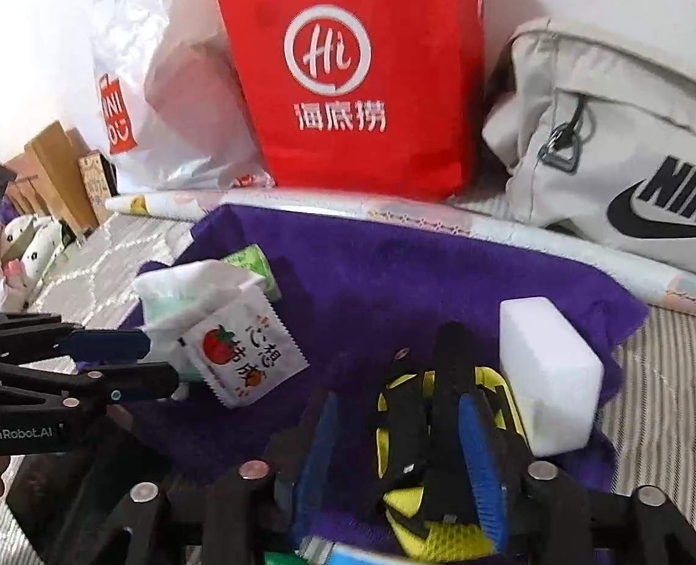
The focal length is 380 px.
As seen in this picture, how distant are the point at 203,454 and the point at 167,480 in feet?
0.137

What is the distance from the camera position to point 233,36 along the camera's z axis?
30.1cm

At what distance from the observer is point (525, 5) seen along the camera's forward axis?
25.9 cm

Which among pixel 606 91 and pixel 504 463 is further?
pixel 606 91

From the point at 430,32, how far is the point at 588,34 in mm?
121

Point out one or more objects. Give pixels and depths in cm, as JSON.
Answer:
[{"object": "tomato sachet", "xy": [245, 358], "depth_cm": 22.5}, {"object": "grey Nike bag", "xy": [665, 164], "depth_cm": 18.6}, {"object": "purple towel", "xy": [391, 279], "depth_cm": 28.2}, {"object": "crumpled white tissue pack", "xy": [190, 291], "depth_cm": 23.2}, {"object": "paper roll", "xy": [513, 231], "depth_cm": 25.9}, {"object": "white sponge block", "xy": [549, 371], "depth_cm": 14.5}]

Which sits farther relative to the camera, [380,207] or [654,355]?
[380,207]

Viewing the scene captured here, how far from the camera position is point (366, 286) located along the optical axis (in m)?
0.286

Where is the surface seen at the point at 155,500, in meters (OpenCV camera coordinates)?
(-0.045, 0.047, 0.066)

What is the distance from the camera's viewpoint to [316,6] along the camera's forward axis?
0.251m

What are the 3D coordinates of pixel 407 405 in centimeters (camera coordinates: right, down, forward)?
(2.8, 5.9, 17.2)

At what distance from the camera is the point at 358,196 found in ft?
1.055

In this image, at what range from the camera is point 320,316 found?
27.5 centimetres

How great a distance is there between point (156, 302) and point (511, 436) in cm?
22.6

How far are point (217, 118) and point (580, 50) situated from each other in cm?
36.5

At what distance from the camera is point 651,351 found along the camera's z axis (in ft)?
0.663

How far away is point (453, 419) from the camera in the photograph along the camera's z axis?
0.502 feet

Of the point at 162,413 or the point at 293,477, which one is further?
the point at 162,413
